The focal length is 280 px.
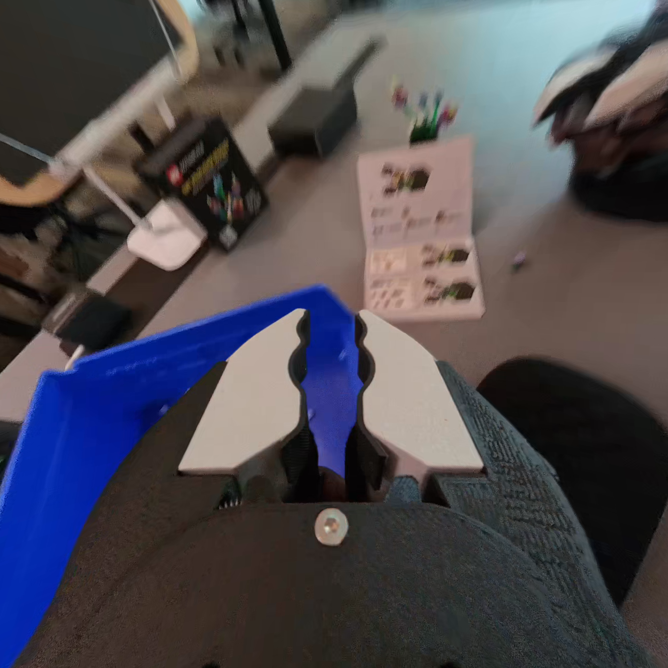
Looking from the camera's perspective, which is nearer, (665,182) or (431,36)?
(665,182)

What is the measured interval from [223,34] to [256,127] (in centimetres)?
333.9

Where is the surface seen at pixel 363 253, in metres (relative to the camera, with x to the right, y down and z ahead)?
(0.037, -0.102, 0.354)

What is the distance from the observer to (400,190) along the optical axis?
1.032ft

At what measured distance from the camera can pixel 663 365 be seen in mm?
225

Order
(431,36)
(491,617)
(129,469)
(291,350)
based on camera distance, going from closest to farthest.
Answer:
(491,617) < (129,469) < (291,350) < (431,36)

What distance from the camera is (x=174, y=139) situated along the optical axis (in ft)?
1.087

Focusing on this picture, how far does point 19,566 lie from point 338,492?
23.8cm

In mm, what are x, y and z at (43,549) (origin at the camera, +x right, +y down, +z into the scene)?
(-227, 168, 219)

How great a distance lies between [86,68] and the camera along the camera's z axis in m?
0.313

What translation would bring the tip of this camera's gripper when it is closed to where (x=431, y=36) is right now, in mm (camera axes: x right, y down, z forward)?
(188, -565, 397)

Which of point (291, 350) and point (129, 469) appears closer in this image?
point (129, 469)

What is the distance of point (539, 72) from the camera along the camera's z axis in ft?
1.358

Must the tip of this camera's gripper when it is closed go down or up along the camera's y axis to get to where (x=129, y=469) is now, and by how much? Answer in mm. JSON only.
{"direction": "down", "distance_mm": 40}

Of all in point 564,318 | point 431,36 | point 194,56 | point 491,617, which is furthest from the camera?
point 431,36

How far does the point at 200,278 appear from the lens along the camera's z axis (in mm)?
414

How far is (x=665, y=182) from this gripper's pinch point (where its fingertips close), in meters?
0.371

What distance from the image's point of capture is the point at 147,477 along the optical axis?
61mm

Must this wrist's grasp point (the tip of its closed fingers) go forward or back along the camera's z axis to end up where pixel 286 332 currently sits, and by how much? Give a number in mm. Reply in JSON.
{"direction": "back", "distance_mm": 35}

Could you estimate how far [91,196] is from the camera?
7.246ft

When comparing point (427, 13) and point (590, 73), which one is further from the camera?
point (427, 13)

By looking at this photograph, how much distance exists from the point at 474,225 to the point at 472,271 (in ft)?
0.225

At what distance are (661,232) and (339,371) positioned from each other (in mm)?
339

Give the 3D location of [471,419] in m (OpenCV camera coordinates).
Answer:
(0.036, 0.022, 0.073)

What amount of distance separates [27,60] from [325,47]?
602 mm

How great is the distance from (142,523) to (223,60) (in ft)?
12.744

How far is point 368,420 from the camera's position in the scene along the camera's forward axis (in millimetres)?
73
